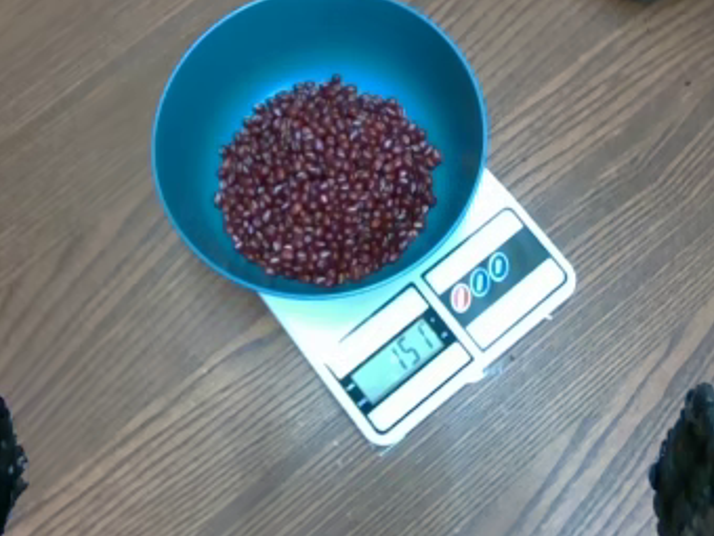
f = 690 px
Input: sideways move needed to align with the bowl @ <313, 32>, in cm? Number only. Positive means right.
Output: -2.2
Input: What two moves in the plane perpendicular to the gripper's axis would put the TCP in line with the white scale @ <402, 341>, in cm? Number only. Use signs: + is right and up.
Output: +2.9, -17.3
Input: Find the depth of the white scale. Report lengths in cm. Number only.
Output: 38.7
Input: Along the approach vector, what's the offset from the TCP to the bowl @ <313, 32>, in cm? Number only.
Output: 32.0
